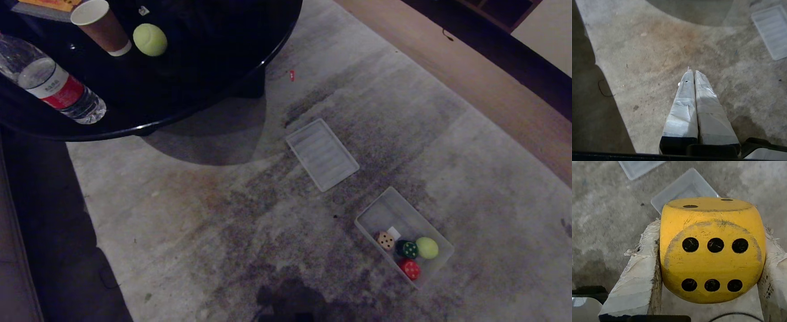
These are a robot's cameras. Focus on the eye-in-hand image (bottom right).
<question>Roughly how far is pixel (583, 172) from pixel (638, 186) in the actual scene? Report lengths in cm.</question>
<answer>22.9 centimetres.</answer>
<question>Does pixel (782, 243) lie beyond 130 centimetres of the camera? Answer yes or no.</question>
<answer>No.</answer>
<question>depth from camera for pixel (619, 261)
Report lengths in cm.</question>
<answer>65.5 centimetres.</answer>
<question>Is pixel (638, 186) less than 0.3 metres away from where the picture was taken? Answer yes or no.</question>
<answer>No.</answer>
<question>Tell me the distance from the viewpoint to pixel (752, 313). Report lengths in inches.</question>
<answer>22.8 inches.</answer>
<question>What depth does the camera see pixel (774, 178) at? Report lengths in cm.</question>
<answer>64.0 centimetres.</answer>
